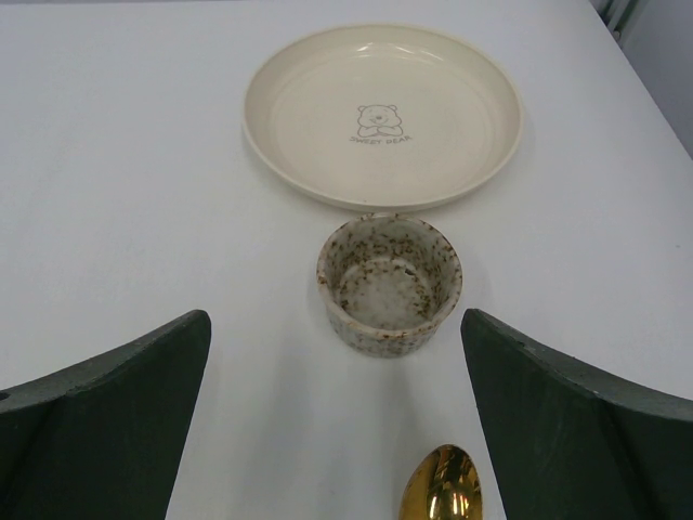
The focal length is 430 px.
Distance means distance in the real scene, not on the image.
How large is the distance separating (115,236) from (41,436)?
22.9 cm

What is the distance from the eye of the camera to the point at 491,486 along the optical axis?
0.194m

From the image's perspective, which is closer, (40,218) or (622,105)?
(40,218)

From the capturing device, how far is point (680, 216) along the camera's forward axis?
27.9 centimetres

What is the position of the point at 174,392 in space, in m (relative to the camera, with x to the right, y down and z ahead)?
(-0.048, 0.036, 0.119)

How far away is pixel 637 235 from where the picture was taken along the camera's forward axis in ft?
0.888

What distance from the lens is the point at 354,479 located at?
0.641 feet

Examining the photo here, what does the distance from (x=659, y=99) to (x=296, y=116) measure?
1.077 feet

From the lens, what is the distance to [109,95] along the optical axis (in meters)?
0.344

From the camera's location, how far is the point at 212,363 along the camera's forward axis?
225 mm

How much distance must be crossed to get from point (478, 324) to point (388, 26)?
1.010 feet

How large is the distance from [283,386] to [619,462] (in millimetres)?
172

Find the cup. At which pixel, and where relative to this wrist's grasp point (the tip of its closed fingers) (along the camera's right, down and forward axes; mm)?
[390,284], offset (29, -8, 94)

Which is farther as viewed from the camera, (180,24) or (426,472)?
(180,24)

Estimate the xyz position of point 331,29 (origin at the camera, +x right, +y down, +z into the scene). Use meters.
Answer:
(-0.012, -0.193, 0.348)

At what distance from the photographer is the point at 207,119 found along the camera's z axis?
329 millimetres

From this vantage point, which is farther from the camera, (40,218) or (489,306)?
(40,218)

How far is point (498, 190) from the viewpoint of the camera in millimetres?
291
